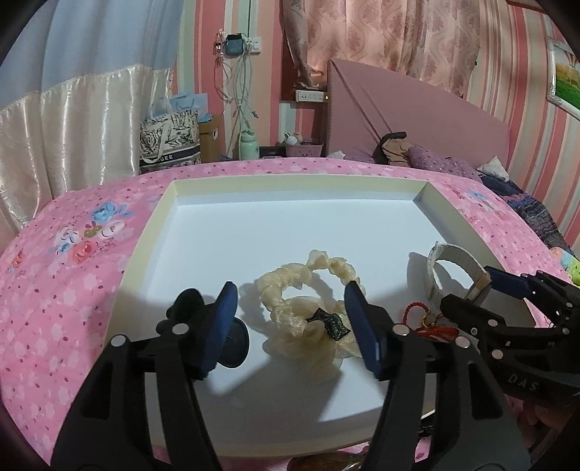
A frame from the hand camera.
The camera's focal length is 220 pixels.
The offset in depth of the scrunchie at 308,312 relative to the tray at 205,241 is -6.8 cm.
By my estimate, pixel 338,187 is 25.5 cm from the camera.
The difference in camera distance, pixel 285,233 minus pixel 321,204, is -3.8 cm.
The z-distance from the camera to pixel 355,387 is 10.9 cm.
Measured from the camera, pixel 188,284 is 16.3 cm away.
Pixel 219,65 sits 83.2 cm from the camera.
